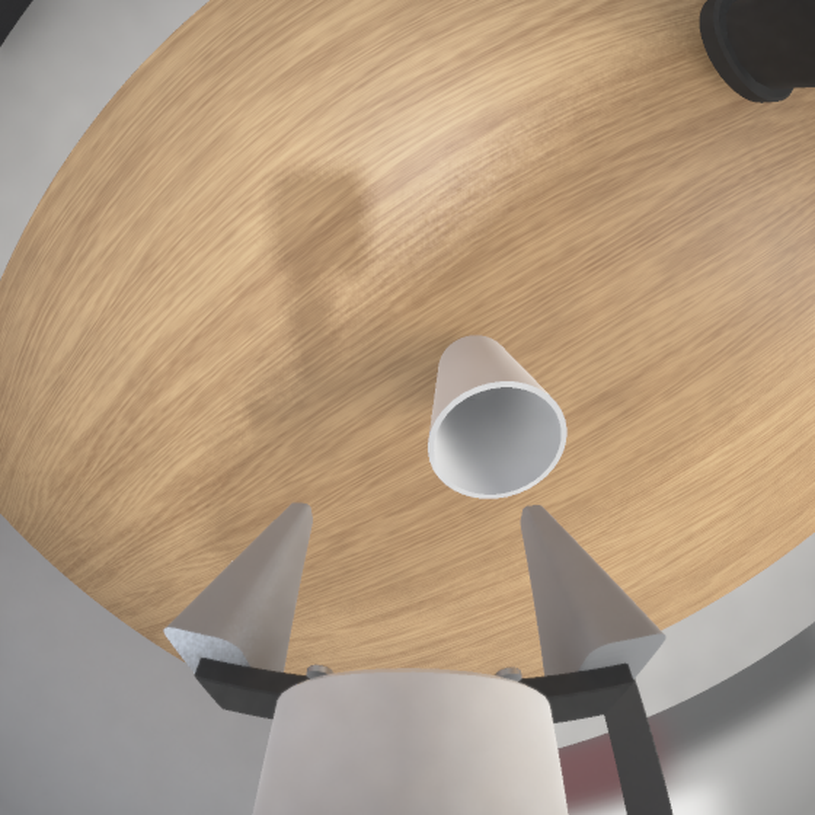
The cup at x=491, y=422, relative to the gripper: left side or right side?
right
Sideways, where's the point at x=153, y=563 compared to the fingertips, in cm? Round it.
left by 31 centimetres
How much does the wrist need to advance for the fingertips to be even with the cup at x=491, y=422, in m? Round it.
0.13 metres
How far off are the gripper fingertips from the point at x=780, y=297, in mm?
356 millimetres
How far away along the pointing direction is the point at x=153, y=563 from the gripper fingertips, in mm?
164 millimetres
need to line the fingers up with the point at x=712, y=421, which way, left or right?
right
